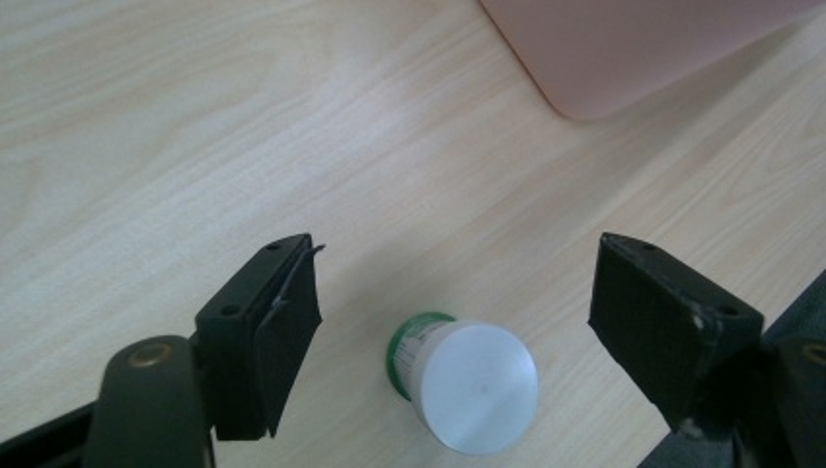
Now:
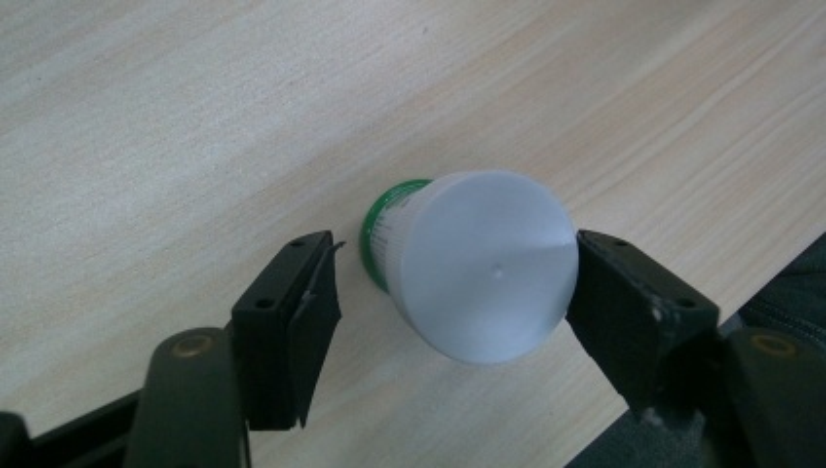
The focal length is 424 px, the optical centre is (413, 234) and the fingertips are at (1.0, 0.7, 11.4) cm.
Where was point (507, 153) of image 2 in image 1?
[493, 289]
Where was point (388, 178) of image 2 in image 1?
[407, 311]
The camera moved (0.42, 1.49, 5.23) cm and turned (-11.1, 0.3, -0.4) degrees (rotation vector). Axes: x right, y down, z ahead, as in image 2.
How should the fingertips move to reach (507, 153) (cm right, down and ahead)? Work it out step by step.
Same point in image 1: (493, 289)
Lens distortion: small
Without the rotation = (493, 289) rotated by (11.1, -0.3, 0.4) degrees = (490, 207)
Shift in y = 207 - 153 = 54 px
Pixels from centre = 207 - 234 = -27 px
Depth = (focal length · move down - pixels from centre · move ahead) / shift = (424 · 1.49 - (-27) · 5.23) / 54 = (631.76 - (-141.21)) / 54 = 772.97 / 54 = 14.3 cm
Right of the camera = (x - centre x) · depth / focal length = (507 - 413) · 14.3 / 424 = 3.2 cm
Down from the camera = (y - centre y) · depth / focal length = (153 - 234) · 14.3 / 424 = -2.7 cm
From the fingertips = (right, down, depth) - fingertips = (3.2, -2.7, 14.3) - (1.0, 0.7, 11.4) = (2.2, -3.4, 2.9) cm
Would the fingertips close on that exact spot? no
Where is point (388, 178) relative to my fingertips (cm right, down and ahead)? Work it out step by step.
Same point in image 1: (407, 311)
Lens distortion: small
Without the rotation = (407, 311) rotated by (11.1, -0.3, 0.4) degrees = (405, 228)
Shift in y = 228 - 178 = 50 px
Pixels from centre = 228 - 234 = -6 px
Depth = (focal length · move down - pixels from centre · move ahead) / shift = (424 · 1.49 - (-6) · 5.23) / 50 = (631.76 - (-31.38)) / 50 = 663.14 / 50 = 13.3 cm
Right of the camera = (x - centre x) · depth / focal length = (388 - 413) · 13.3 / 424 = -0.8 cm
Down from the camera = (y - centre y) · depth / focal length = (178 - 234) · 13.3 / 424 = -1.8 cm
From the fingertips = (right, down, depth) - fingertips = (-0.8, -1.8, 13.3) - (1.0, 0.7, 11.4) = (-1.8, -2.5, 1.9) cm
Would the fingertips close on that exact spot? no
